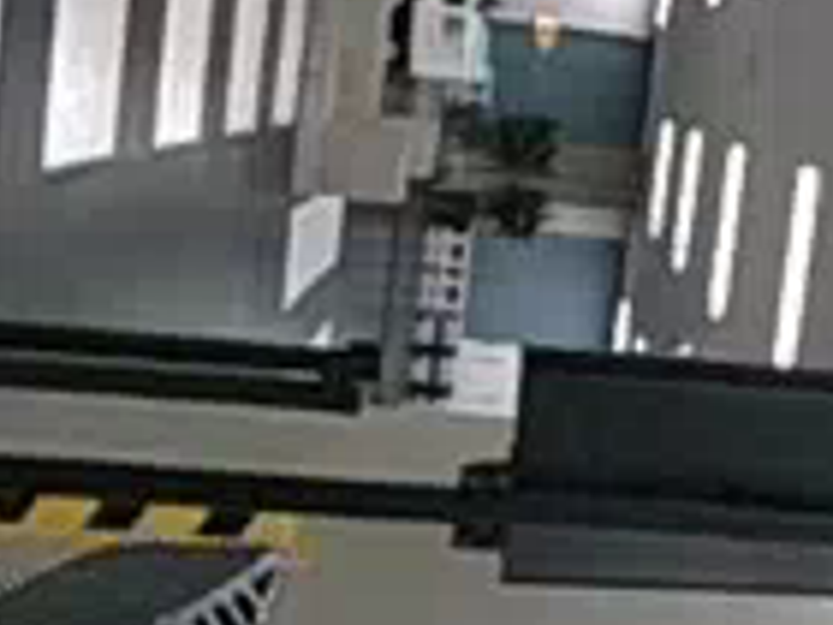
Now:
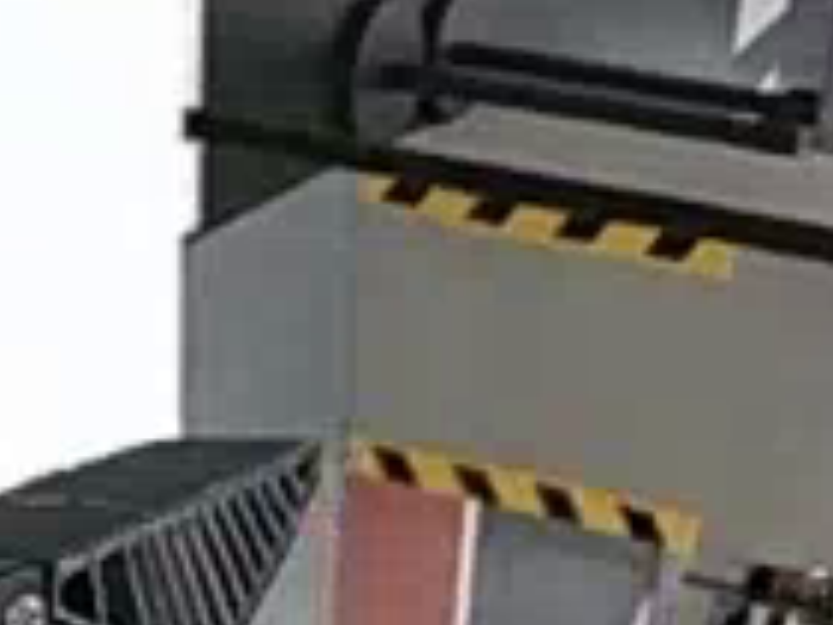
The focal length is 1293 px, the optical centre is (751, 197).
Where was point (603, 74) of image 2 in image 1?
[137, 344]
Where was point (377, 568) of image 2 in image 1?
out of view
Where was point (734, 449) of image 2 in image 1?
out of view
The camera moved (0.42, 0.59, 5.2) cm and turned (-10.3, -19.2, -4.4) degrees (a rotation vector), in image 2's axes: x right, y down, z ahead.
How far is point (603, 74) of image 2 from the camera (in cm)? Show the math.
In image 1: (137, 344)
Lens distortion: small
Corrected for the turn = (137, 344) rotated by (10.3, 19.2, 4.4) degrees = (612, 79)
Shift in x = 612 - 603 = 9 px, too small to triangulate
Depth ≈ 255.3 cm
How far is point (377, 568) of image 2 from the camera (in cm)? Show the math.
In image 1: out of view, so can't triangulate
Depth ≈ 294.9 cm
